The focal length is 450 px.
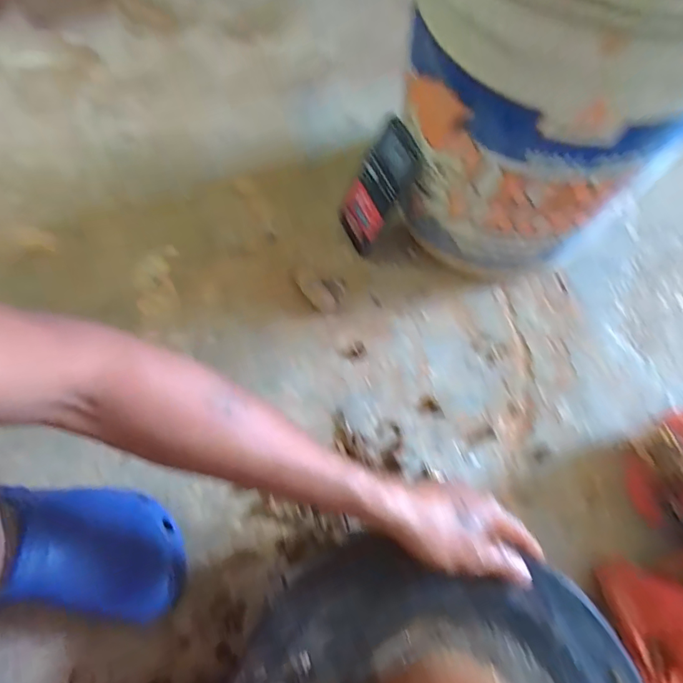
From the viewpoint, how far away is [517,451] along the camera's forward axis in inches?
20.41

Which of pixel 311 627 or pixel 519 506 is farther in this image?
pixel 519 506

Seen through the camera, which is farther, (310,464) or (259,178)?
(259,178)

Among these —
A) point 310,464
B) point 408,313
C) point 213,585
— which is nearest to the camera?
point 310,464

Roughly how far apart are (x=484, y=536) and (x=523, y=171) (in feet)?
1.03

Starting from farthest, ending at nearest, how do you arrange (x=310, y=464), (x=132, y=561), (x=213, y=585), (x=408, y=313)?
(x=408, y=313) → (x=213, y=585) → (x=132, y=561) → (x=310, y=464)

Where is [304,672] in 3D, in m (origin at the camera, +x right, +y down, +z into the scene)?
(-0.030, 0.266, 0.362)

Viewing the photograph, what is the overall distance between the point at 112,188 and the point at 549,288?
61.2 cm

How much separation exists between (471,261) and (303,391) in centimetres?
25.7

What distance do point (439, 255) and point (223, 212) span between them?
0.29m

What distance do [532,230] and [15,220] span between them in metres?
0.67

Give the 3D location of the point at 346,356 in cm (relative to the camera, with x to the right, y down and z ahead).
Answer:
(0.6, 1.8, 54.7)

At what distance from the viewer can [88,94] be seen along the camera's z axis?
0.73 m

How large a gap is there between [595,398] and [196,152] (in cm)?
62.2

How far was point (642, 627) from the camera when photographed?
16.69 inches

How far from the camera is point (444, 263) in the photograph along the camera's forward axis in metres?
0.56

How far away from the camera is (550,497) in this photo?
1.625 feet

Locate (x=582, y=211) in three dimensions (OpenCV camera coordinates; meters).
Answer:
(0.240, -0.129, 0.450)

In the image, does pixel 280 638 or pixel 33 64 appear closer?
pixel 280 638

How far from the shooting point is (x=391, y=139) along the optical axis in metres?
0.49

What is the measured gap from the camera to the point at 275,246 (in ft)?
1.92

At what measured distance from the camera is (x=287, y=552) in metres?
0.47

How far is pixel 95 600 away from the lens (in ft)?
1.32
